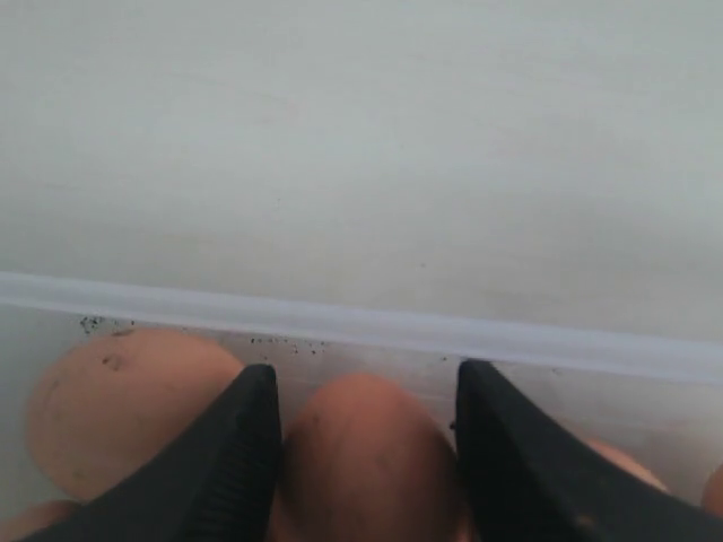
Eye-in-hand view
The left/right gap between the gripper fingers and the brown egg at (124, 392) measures 53 millimeters to the left.
